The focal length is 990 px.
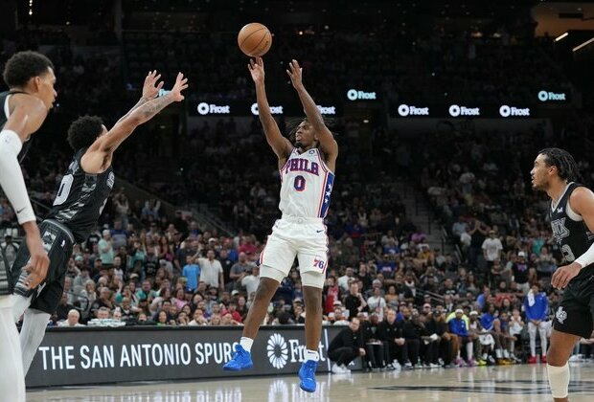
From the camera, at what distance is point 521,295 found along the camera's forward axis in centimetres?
2475

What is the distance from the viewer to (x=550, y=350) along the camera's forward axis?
8125 millimetres

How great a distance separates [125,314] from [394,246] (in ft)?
32.8

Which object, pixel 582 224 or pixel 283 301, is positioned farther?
pixel 283 301

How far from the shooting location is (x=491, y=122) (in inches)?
1375

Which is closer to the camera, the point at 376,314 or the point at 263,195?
the point at 376,314

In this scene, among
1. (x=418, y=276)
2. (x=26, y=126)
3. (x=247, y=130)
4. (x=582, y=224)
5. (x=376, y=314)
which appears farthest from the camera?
(x=247, y=130)

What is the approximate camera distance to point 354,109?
34062 millimetres

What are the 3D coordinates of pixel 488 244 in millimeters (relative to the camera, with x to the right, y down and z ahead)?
(5102, 1164, 26516)

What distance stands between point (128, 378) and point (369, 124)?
20.3 metres

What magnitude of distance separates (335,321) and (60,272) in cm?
1305

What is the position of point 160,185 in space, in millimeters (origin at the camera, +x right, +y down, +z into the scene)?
(-4089, -473, 29750)

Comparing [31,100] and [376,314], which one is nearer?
[31,100]

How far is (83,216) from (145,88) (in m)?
1.34

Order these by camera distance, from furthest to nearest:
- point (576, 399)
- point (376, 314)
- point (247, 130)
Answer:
1. point (247, 130)
2. point (376, 314)
3. point (576, 399)

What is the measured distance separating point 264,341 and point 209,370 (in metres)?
1.36

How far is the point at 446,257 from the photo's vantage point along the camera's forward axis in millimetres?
26578

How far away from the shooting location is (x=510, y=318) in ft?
75.9

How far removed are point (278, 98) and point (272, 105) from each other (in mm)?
352

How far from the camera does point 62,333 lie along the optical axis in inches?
572

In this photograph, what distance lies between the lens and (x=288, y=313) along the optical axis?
19484 mm

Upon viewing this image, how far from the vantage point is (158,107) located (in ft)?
24.4

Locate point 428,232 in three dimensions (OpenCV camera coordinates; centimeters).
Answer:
(394, 93, 2973)
